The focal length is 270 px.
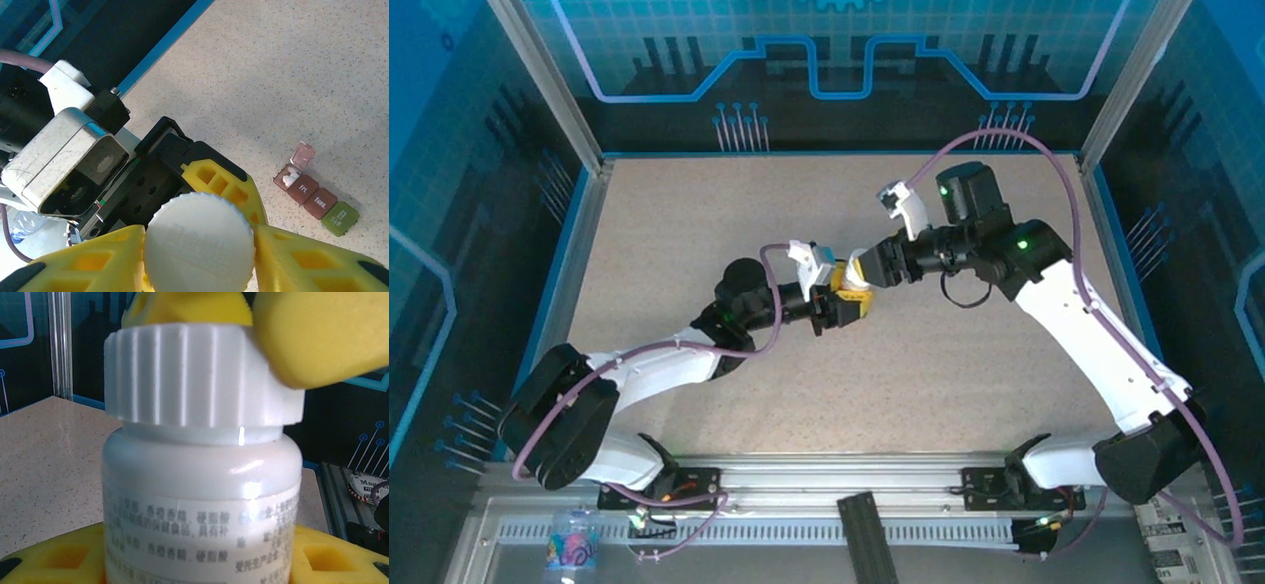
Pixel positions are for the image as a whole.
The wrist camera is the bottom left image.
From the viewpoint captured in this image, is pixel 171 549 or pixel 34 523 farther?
pixel 34 523

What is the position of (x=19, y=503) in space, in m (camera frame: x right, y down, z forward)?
(-0.259, 0.096, 0.396)

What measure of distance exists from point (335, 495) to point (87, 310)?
0.72 metres

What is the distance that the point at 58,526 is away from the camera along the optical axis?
1.224 ft

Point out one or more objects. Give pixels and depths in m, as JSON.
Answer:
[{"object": "upright white plastic bottle", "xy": [197, 495], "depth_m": 0.046}]

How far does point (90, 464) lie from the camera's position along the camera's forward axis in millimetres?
506

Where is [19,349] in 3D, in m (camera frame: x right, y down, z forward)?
(-0.410, -0.208, 0.620)

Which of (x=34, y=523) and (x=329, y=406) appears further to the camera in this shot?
(x=329, y=406)

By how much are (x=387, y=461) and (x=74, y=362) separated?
0.83 meters

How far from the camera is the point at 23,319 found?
1.985 ft

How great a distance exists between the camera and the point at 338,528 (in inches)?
18.64

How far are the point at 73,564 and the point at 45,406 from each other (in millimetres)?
708

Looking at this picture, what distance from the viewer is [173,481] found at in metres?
0.05

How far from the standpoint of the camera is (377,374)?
1.823 feet

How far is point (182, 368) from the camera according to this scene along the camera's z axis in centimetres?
4.0

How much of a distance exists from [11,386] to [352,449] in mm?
814

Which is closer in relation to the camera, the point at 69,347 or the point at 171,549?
the point at 171,549

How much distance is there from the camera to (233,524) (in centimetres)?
4.7
